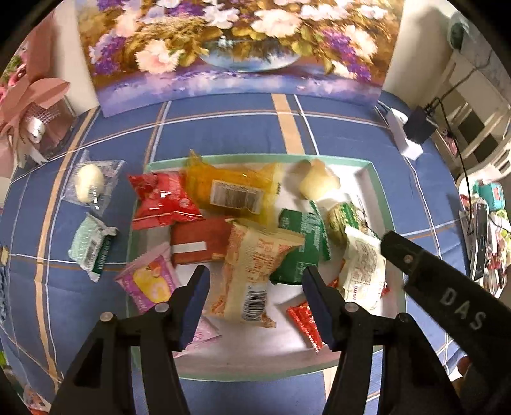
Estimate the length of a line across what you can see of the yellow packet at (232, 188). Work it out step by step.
Physical size ≈ 9.3 cm
Endpoints: (185, 181), (276, 195)
Size in pixels = √((276 - 185)² + (195 - 181)²) = 92 px
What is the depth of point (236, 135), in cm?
26.5
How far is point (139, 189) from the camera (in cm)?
17.9
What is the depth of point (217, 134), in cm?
26.5
